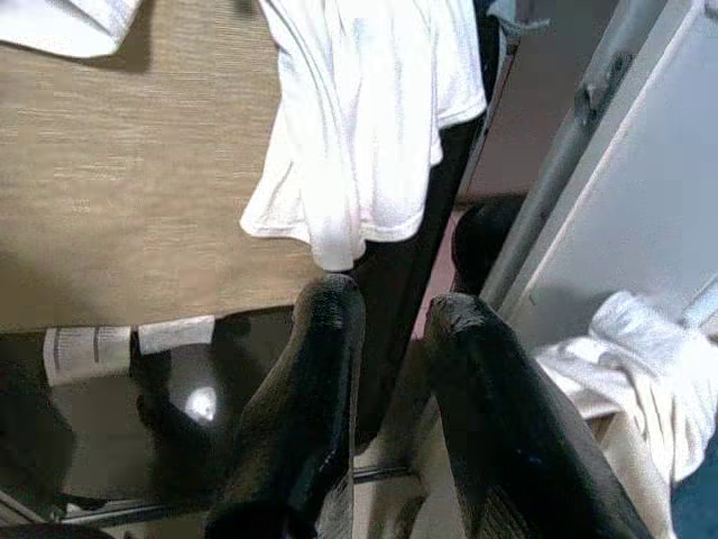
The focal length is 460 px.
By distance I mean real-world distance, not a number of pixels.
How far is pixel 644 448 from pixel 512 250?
10.32 inches

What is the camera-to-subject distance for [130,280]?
1.279 ft

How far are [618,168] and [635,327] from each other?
0.426ft

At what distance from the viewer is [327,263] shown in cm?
36.4

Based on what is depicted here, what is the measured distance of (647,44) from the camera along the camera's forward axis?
30.7 centimetres

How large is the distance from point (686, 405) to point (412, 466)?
2.137 ft

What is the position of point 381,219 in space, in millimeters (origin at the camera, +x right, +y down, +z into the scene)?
(17, -37, 360)

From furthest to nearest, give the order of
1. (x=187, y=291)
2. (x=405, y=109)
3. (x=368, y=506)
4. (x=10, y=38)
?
(x=368, y=506)
(x=187, y=291)
(x=405, y=109)
(x=10, y=38)

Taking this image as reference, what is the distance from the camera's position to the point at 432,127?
1.107 feet

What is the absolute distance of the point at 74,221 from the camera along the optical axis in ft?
1.120

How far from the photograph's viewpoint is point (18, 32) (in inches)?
9.81

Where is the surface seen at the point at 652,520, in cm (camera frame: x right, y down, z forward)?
(13.0, 11.3, 20.2)

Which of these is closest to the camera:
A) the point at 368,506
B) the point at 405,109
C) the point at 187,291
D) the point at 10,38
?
the point at 10,38

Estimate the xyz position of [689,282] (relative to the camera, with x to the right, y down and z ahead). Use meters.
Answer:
(0.216, 0.010, 0.296)

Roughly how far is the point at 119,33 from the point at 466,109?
242 mm

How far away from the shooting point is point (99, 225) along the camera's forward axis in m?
0.348

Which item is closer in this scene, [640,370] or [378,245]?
[640,370]

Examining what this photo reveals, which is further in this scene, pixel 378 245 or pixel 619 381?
pixel 378 245

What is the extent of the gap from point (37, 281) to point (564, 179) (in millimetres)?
458

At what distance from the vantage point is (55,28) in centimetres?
25.0

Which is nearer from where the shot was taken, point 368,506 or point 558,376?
point 558,376

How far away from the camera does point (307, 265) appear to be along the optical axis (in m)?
0.422

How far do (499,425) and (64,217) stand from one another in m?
0.371
